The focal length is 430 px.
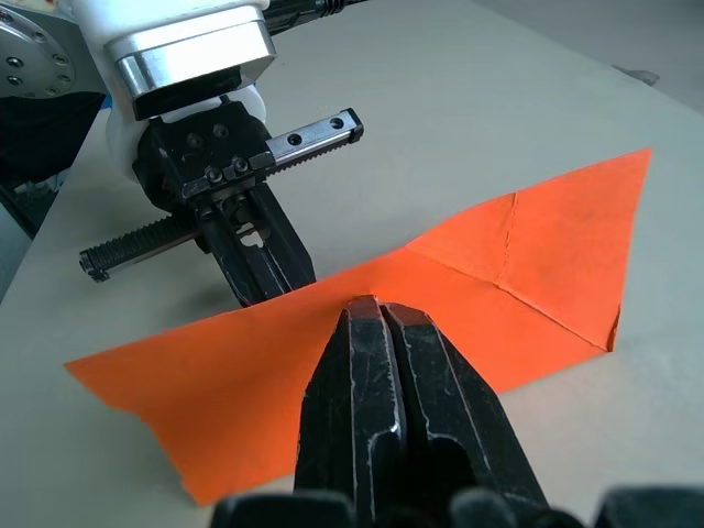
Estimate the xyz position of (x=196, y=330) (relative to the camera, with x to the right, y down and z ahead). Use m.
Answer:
(-0.038, 0.017, 0.103)

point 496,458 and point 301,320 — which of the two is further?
point 301,320

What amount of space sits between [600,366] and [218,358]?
5.14 inches

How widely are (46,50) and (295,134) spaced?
0.374 ft

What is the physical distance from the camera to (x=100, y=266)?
16.5 centimetres

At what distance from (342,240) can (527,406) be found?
0.120 meters

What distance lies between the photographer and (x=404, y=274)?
0.361 feet

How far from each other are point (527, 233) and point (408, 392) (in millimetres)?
74

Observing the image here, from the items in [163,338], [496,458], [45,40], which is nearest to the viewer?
[496,458]

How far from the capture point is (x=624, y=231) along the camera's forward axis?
12.8cm

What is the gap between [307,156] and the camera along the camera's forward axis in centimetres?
16.9

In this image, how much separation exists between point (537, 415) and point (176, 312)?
16.9 cm

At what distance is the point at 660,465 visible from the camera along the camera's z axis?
13.5 cm

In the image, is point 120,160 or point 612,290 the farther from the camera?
point 120,160

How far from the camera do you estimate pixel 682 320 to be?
159mm

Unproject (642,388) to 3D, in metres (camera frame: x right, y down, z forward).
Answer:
(0.099, 0.044, 0.146)

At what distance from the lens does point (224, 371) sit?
0.114 meters

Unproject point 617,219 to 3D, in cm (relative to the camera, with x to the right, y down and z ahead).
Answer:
(7.7, -1.2, 12.4)

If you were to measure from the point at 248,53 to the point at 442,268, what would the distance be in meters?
0.089

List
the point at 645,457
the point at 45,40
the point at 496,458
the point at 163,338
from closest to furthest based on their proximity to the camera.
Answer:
the point at 496,458, the point at 163,338, the point at 645,457, the point at 45,40

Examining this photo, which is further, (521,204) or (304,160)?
(304,160)

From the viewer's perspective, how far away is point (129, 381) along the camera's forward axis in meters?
0.102

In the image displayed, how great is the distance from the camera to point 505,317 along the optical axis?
0.132 m
